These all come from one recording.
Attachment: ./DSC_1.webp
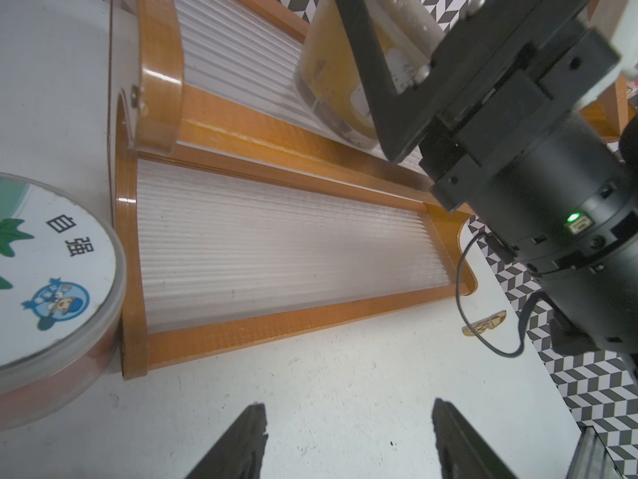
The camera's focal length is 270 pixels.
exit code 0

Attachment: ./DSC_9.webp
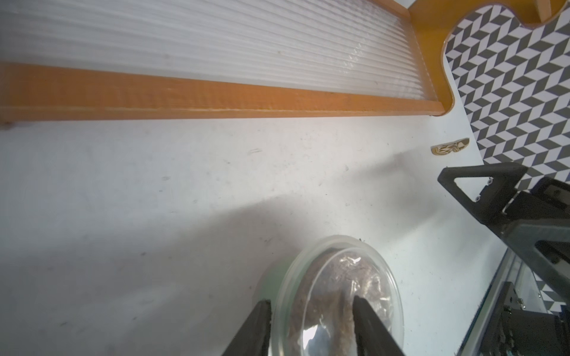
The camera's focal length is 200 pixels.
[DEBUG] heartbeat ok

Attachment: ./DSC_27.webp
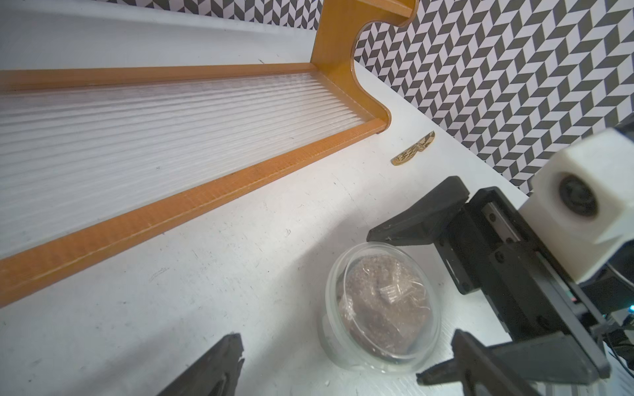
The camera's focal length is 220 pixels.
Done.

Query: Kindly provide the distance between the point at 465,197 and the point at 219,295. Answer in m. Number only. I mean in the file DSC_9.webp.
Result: 0.258
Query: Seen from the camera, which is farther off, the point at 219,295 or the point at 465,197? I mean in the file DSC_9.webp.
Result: point at 465,197
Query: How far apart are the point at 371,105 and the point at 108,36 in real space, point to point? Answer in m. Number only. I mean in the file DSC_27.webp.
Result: 0.372
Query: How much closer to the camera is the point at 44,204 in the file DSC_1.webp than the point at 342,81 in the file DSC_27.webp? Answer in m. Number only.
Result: 0.275
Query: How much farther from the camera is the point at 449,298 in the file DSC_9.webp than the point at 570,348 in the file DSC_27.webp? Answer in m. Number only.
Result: 0.162
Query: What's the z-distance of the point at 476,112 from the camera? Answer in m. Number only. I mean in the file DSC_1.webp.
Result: 0.096
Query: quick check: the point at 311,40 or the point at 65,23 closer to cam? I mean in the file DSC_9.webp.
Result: point at 65,23
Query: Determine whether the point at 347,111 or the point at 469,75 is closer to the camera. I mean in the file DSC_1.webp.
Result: point at 469,75
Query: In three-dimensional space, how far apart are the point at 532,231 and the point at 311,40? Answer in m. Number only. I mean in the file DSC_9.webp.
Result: 0.237
